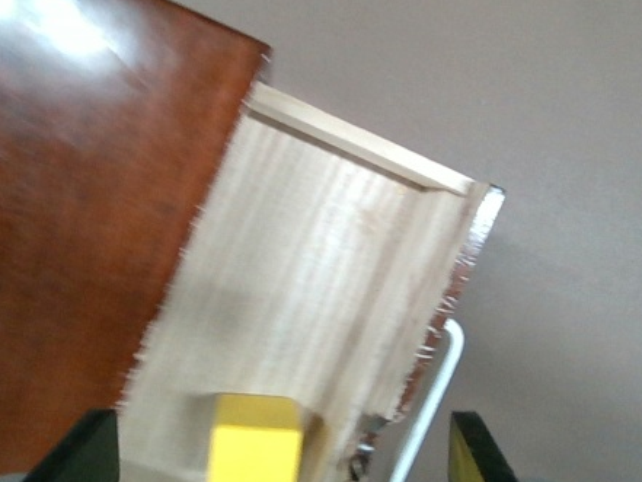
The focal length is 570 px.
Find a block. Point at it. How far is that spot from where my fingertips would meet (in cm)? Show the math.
Where the fingertips would meet: pixel (283, 441), depth ≈ 16.4 cm
Block: pixel (254, 452), depth ≈ 31.7 cm
Ahead = object depth - fingertip depth = 31.7 - 16.4 = 15.3 cm
Right of the fingertips ≈ -2.6 cm
Down from the fingertips ≈ 6.4 cm
Distance = √(ahead² + right² + down²) = √(15.3² + (-2.6)² + 6.4²) = 16.8 cm
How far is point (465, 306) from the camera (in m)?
0.497
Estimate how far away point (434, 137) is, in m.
0.482
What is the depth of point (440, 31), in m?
0.474
